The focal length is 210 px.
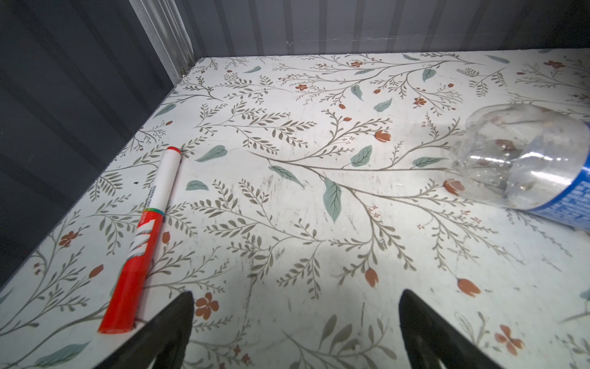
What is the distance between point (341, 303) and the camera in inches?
5.01

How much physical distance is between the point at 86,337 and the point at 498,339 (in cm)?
24.0

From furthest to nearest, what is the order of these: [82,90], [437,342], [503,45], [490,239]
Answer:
[503,45] > [82,90] > [490,239] > [437,342]

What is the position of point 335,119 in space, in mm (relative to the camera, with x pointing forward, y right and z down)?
(230, 45, -67)

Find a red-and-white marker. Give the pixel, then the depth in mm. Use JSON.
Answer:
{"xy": [143, 236], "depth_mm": 150}

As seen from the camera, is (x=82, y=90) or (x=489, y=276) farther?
(x=82, y=90)

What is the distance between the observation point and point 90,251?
0.530 feet

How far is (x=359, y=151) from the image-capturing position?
20.0 centimetres

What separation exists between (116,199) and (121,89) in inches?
8.14

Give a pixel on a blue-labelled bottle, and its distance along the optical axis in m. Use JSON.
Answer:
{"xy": [526, 166], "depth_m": 0.129}

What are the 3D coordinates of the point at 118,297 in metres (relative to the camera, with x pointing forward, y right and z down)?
(0.127, -0.109, 0.065)

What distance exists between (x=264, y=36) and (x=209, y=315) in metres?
0.396

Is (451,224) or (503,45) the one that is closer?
(451,224)

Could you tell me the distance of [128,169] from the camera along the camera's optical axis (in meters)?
0.212

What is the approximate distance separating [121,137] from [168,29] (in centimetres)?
19.6

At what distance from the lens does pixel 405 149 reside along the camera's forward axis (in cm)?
19.6

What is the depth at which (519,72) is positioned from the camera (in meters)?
0.253

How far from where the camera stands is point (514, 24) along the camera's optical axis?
30.4 centimetres

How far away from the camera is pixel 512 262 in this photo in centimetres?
13.3
